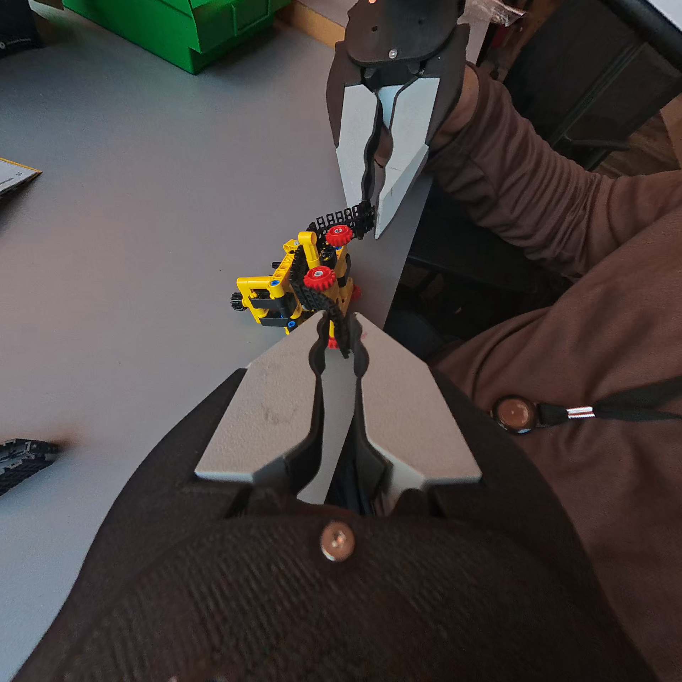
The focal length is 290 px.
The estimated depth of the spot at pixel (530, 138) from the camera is 30.1 cm.
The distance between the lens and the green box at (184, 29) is 26.9 cm.
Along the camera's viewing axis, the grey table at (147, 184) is 23.6 cm out.
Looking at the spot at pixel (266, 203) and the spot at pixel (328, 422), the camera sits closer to the spot at pixel (328, 422).
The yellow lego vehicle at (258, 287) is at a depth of 18.0 cm.
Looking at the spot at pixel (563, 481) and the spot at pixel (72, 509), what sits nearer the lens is the spot at pixel (72, 509).
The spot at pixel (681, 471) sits 16.4 cm from the camera.
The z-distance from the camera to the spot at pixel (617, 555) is 16.7 cm.
